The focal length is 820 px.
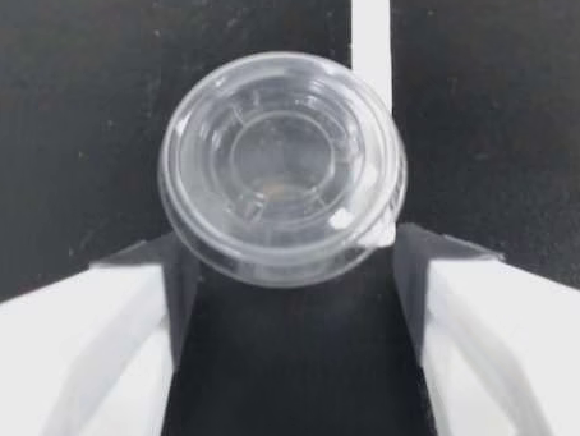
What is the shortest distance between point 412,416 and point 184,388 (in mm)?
45

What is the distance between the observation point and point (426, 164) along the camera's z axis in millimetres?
182

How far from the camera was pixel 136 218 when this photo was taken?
0.180 meters

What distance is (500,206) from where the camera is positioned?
0.177m

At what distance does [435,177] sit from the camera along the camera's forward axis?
0.591ft

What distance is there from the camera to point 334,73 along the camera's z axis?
6.57 inches

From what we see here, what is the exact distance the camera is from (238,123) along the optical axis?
0.167m

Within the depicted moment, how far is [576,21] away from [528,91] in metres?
0.024

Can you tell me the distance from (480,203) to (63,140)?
0.314ft

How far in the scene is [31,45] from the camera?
0.200 meters

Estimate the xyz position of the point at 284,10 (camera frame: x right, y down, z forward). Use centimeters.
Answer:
(-0.1, -5.1, 20.0)

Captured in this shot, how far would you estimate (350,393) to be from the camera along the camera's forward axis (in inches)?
6.36

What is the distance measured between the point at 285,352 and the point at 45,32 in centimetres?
10.1

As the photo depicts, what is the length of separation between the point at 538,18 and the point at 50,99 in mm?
119

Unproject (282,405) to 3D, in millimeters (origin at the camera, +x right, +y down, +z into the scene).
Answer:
(-1, 37, 161)

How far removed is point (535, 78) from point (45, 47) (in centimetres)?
11.8

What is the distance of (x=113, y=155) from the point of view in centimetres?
18.7

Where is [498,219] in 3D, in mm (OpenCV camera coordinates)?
(45, 0, 176)
